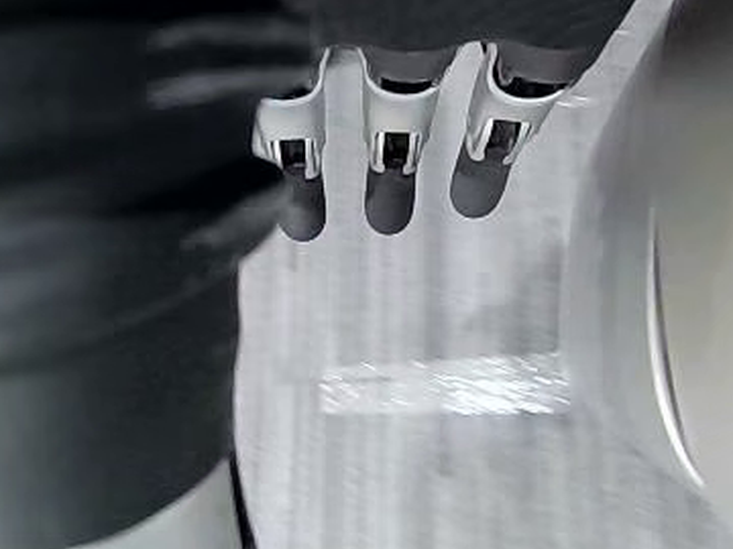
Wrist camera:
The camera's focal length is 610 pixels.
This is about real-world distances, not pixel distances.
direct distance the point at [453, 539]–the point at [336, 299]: 29.3 cm
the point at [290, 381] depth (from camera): 76.5 cm
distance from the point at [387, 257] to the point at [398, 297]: 5.1 cm
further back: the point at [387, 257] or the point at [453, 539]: the point at [387, 257]
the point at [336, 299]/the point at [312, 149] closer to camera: the point at [312, 149]
